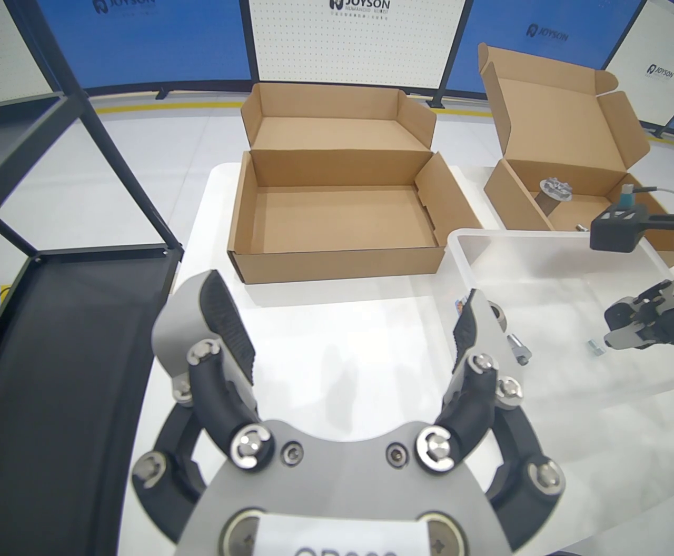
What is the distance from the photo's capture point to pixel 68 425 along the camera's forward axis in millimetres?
327

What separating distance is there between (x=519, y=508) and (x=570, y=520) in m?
0.298

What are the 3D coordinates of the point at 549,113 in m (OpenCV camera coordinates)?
(0.435, -0.330, 0.465)

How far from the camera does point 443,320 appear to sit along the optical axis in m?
0.322

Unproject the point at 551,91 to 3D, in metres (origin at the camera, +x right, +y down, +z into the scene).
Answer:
(0.463, -0.395, 0.482)

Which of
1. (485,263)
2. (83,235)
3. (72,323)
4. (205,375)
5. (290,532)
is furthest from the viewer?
(83,235)

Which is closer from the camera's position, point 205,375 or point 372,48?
point 205,375

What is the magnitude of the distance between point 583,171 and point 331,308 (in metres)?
0.572

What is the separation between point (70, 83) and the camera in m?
0.300

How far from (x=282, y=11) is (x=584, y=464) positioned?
2.126 metres

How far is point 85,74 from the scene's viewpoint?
1375 mm

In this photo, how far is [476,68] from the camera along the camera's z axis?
1653 mm

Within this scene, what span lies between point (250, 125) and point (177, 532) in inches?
19.49

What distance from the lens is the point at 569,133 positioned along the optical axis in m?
0.461

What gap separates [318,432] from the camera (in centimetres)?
24.5

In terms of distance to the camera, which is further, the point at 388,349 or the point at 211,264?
the point at 211,264

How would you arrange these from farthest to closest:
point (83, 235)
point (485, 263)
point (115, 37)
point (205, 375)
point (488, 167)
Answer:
1. point (115, 37)
2. point (83, 235)
3. point (488, 167)
4. point (485, 263)
5. point (205, 375)

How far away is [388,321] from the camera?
31.7 cm

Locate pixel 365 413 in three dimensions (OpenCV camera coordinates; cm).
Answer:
(3.6, 13.8, 25.8)

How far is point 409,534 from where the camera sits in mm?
48

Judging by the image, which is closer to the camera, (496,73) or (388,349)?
(388,349)

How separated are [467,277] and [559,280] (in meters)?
0.252

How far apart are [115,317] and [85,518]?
0.285 metres
